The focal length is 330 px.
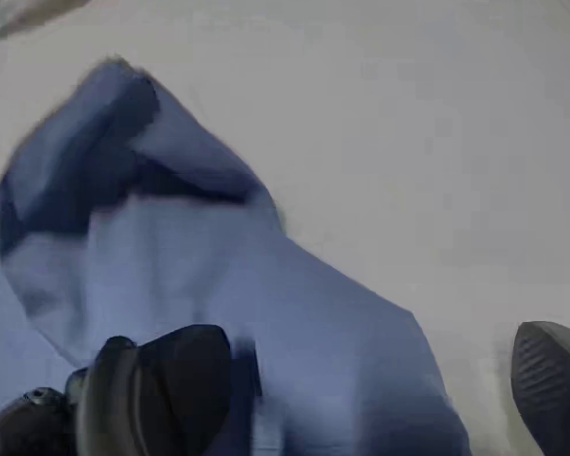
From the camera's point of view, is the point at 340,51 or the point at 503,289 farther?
the point at 340,51

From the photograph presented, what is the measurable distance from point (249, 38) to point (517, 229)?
0.804 ft

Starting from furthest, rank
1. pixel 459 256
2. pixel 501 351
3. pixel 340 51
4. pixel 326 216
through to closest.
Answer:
pixel 340 51 > pixel 326 216 > pixel 459 256 > pixel 501 351

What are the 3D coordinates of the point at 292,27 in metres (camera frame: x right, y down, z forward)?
(-0.002, -0.168, 0.248)

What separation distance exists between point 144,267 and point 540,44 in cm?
35.7

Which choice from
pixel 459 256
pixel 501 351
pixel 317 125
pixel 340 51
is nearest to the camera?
pixel 501 351

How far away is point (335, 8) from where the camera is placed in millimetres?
258

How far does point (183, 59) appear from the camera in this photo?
0.244 m

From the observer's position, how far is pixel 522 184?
0.490 feet

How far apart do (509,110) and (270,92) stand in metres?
0.166

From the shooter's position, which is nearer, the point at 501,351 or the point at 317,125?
the point at 501,351

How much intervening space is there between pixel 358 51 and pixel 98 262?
0.221 meters

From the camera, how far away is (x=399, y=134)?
6.98 inches

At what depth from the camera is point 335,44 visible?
0.227 m

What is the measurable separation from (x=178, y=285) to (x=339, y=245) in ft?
0.244

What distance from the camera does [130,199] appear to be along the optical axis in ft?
0.542

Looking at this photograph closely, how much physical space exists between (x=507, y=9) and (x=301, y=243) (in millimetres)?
340

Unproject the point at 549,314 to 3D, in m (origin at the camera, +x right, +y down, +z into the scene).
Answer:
(0.119, 0.047, 0.117)

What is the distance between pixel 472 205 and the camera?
0.149 m

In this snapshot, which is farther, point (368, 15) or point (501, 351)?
point (368, 15)

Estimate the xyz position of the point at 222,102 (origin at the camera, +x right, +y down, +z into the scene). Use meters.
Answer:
(-0.045, -0.081, 0.210)

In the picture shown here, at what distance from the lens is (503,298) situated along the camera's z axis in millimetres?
126

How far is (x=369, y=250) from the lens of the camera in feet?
0.488
